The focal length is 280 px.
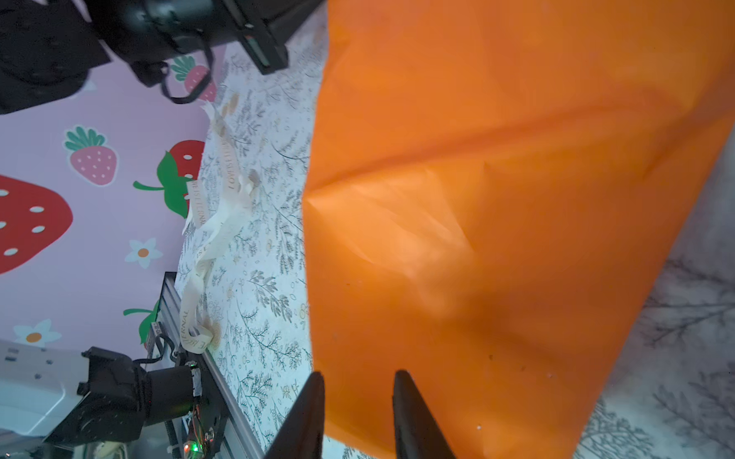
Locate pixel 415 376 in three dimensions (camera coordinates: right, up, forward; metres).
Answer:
(0.022, -0.064, 0.130)

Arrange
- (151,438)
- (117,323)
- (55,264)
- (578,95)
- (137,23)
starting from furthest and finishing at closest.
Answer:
(117,323), (151,438), (55,264), (137,23), (578,95)

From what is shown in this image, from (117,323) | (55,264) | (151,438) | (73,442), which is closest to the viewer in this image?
(73,442)

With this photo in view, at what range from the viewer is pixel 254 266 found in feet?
1.154

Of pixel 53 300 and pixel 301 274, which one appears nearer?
pixel 301 274

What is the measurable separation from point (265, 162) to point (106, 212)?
16.06 inches

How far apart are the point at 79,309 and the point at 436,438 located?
2.468 ft

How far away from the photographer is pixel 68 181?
479 mm

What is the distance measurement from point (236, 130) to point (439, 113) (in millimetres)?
424

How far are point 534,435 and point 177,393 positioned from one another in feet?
1.401

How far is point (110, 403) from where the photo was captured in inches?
11.79

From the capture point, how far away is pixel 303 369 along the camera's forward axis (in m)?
0.260

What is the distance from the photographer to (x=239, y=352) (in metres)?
0.348

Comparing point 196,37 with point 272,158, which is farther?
point 272,158

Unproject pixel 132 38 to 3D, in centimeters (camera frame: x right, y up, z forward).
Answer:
(-17.7, 13.5, 20.4)

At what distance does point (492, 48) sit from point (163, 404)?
1.587 feet

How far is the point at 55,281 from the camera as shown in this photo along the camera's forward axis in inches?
19.58

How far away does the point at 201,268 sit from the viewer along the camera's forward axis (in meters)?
0.441

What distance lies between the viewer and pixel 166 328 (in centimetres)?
55.8

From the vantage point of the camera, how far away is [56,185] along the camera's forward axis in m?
0.471

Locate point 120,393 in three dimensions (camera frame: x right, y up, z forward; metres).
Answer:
(-0.281, -0.174, 0.308)

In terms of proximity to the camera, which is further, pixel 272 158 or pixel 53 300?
pixel 53 300
